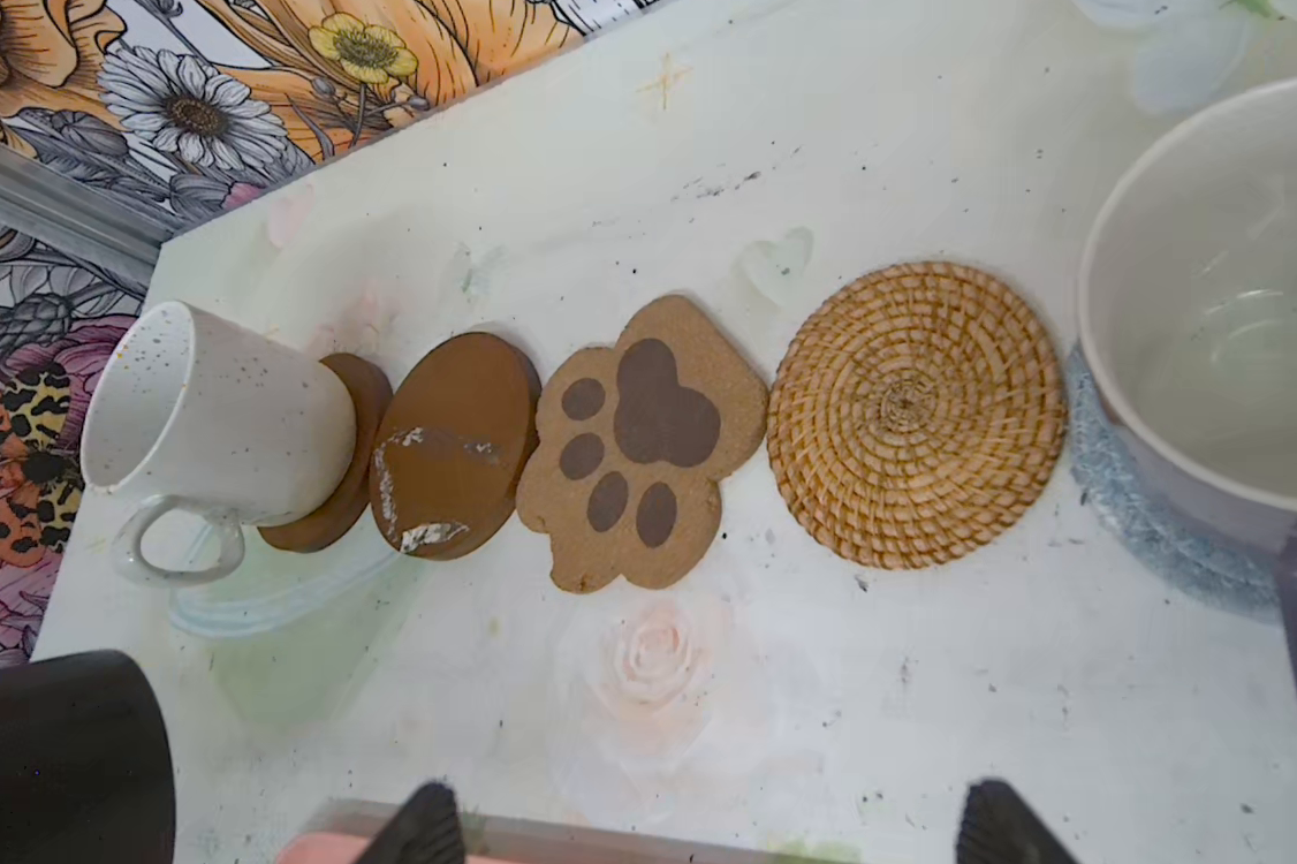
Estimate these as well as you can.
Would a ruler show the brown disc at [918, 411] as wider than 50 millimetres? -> Yep.
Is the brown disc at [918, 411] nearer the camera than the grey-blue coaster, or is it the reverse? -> The grey-blue coaster.
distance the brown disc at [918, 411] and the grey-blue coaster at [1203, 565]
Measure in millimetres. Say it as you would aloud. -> Ninety-four millimetres.
